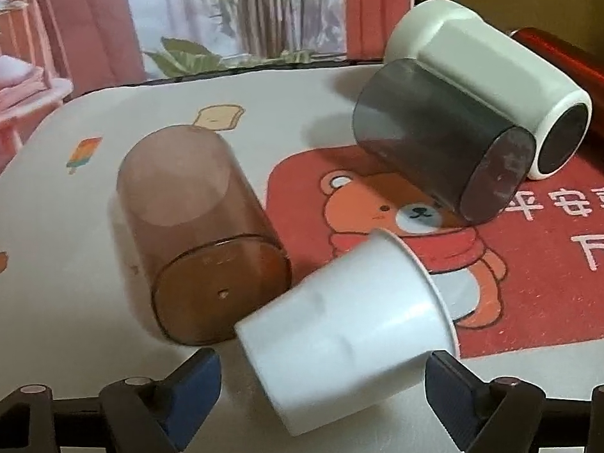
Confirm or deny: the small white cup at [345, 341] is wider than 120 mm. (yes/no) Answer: No.
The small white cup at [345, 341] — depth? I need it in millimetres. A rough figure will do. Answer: 152 mm.
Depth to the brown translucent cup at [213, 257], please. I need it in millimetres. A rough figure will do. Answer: 181 mm.
